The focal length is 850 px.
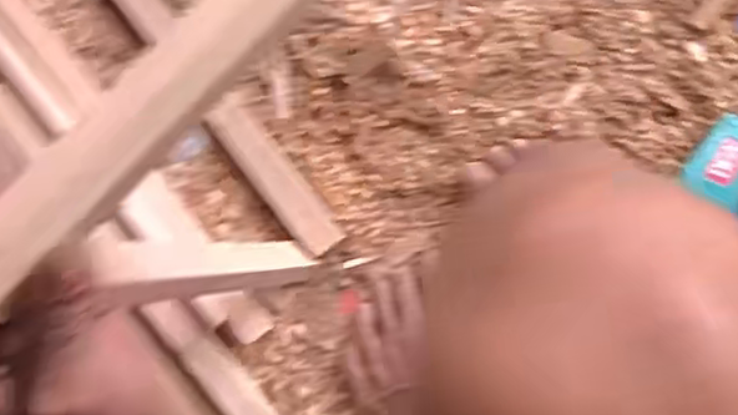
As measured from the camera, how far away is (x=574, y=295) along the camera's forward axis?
19.1cm

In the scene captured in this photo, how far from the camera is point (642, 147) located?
2.011ft

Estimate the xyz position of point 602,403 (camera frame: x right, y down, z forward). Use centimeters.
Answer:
(5.3, 4.4, 18.9)

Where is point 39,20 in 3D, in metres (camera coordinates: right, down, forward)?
(-0.223, -0.134, 0.657)

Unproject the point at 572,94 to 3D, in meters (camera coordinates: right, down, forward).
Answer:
(0.151, -0.083, 0.609)

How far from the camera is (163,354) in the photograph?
1.968 ft

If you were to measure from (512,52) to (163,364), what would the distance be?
31.1 cm

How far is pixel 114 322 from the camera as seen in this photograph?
0.589m

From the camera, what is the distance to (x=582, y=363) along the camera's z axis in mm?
188

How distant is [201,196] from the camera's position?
65.1 centimetres

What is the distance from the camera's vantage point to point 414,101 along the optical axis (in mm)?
620

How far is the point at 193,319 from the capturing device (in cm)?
61.3

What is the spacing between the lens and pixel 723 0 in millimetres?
590
